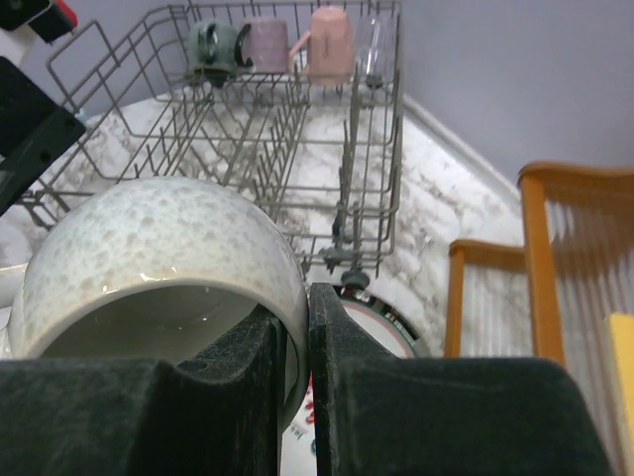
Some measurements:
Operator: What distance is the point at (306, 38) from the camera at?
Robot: around 65.9 centimeters
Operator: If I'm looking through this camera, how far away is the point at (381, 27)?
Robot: around 64.8 centimeters
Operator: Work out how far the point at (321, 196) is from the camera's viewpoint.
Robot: around 60.7 centimeters
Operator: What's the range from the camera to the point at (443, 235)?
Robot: around 54.9 centimeters
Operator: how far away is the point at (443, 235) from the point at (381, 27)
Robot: around 37.0 centimeters
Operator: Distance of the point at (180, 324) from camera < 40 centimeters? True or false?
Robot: true
